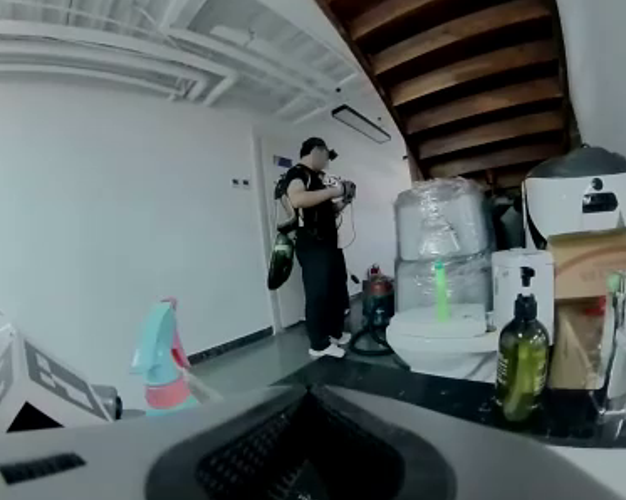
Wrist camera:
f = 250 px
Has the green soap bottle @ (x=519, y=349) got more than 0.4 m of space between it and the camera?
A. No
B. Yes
A. No

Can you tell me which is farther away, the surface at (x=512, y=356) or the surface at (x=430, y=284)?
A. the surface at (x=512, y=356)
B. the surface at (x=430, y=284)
B. the surface at (x=430, y=284)

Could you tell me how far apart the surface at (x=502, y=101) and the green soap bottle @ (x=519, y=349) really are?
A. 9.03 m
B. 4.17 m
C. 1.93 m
C. 1.93 m

